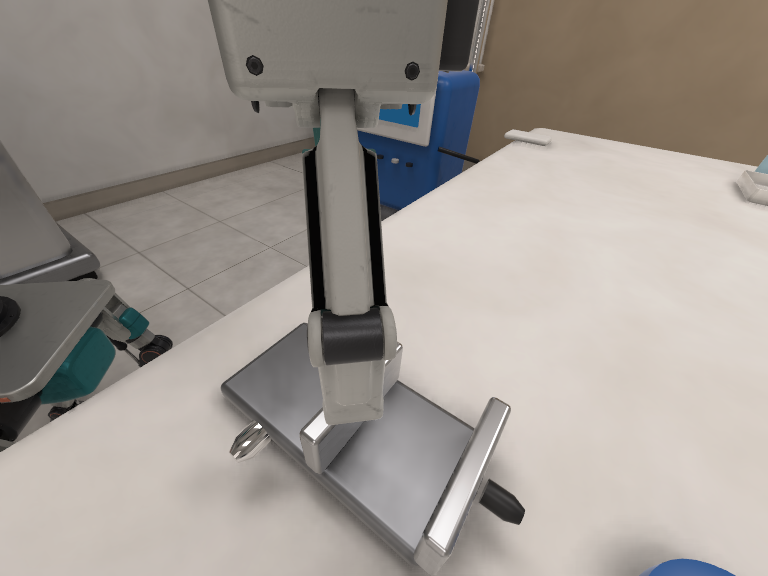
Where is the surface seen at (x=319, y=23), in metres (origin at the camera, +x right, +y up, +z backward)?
(-0.016, 0.066, -0.078)

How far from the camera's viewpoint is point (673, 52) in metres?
2.015

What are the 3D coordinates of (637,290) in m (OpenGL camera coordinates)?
(0.448, -0.004, -0.554)

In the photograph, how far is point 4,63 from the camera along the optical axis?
160.9 cm

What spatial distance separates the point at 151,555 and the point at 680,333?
0.687 m

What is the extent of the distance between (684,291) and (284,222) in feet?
6.657

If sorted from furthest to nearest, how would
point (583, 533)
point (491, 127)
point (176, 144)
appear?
point (491, 127) → point (176, 144) → point (583, 533)

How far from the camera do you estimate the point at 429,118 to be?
4.863 feet

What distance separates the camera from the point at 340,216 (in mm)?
93

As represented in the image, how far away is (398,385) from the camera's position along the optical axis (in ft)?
1.160

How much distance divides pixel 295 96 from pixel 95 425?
40.9 cm

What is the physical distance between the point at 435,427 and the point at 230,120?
3.094 metres

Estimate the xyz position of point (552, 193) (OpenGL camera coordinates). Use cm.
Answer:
(47.8, 26.8, -89.1)

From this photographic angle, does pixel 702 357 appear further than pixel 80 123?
No

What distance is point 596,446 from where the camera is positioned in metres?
0.334

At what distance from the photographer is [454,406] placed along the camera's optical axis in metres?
0.361

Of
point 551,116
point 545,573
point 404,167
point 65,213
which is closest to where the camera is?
point 545,573

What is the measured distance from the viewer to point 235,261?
1750 millimetres

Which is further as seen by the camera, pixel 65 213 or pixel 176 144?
pixel 176 144

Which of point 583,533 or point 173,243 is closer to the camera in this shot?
point 583,533

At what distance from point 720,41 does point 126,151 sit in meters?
3.842

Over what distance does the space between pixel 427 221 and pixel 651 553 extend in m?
0.601

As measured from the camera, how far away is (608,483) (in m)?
0.306
